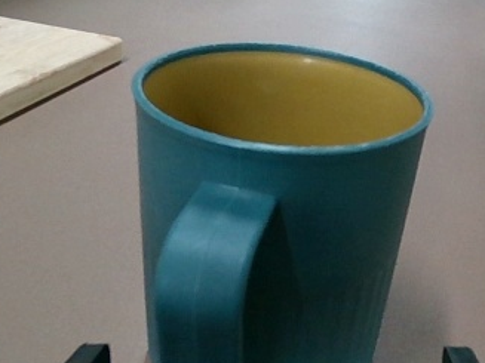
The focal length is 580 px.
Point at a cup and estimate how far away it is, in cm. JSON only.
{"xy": [278, 148], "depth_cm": 12.6}
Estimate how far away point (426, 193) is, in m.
0.31
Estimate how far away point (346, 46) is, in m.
0.56
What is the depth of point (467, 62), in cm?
56.6
